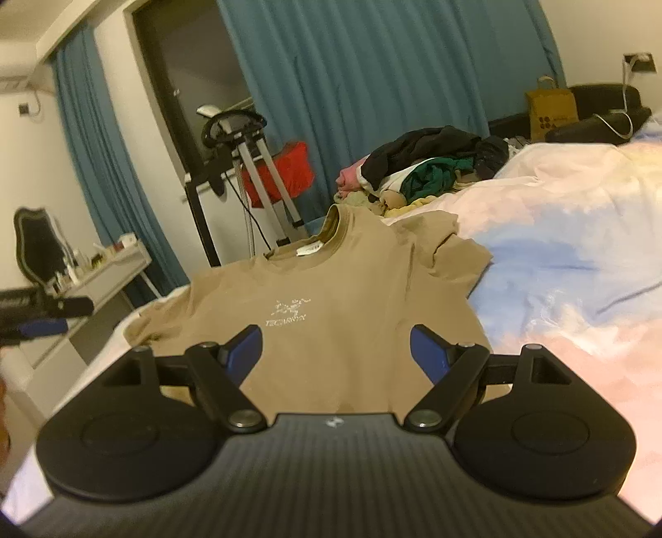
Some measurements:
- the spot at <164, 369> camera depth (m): 0.08
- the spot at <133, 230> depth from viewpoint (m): 1.62
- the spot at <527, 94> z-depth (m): 1.17
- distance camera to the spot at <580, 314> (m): 0.22
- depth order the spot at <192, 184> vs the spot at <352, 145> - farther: spot at <352, 145>
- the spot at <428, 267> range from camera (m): 0.39
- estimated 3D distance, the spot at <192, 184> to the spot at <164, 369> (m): 1.19
